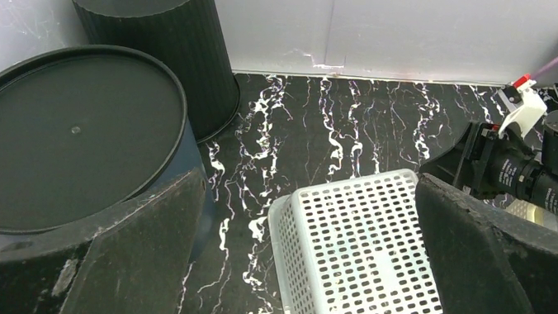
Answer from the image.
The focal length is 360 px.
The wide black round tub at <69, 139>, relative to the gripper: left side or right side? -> left
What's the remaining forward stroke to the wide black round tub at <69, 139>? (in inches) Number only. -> 5.8
